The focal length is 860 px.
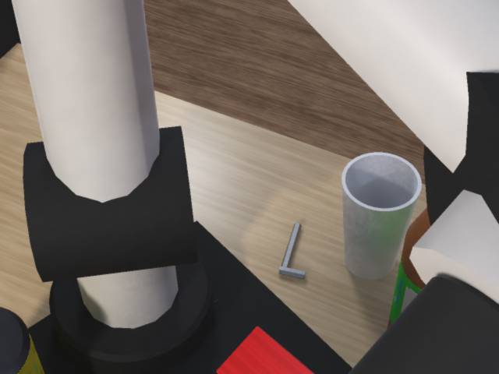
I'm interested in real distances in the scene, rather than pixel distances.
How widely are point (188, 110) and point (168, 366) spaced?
314mm

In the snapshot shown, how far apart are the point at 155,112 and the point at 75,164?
66 mm

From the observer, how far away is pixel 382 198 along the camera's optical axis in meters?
0.759

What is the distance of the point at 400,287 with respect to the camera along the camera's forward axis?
651 millimetres

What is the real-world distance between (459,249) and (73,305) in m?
0.473

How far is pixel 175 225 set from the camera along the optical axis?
0.600 meters

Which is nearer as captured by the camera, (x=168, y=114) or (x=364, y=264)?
(x=364, y=264)

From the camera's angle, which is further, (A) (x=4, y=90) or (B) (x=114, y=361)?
(A) (x=4, y=90)

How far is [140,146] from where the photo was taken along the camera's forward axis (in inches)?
22.89

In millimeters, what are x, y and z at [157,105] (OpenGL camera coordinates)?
(-99, 87, -927)

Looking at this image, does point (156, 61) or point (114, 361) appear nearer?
point (114, 361)

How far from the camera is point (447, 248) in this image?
0.306m

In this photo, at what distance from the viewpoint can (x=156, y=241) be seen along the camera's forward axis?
0.606m

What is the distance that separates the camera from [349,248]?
751mm

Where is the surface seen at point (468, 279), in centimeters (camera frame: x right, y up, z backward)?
(7.7, -3.3, -30.6)

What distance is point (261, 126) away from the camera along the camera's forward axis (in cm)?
179.9

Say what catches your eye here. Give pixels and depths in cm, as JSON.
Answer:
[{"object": "cup", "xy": [374, 225], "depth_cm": 70.3}]

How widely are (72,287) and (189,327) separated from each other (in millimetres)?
108
